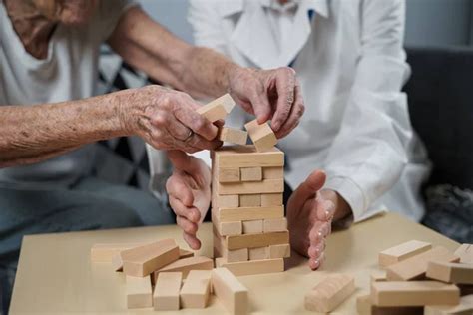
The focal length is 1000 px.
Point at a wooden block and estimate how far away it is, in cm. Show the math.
Position in the image: (414, 293)
Endpoints: (371, 293), (459, 293)
Size in pixels = 459 − 371 = 88 px
Physical size ≈ 7.7 cm
Distance = focal length × physical size / size in pixels = 1000 × 7.7 / 88 = 87.5 cm
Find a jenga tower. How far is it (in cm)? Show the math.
Position in the image: (248, 209)
Endpoints: (244, 145), (253, 273)
Size in pixels = √((253 − 244)² + (273 − 145)²) = 128 px
Physical size ≈ 12.6 cm
Distance = focal length × physical size / size in pixels = 1000 × 12.6 / 128 = 98.4 cm
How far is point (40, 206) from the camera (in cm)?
127.5
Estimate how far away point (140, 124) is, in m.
1.014
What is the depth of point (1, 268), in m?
1.250
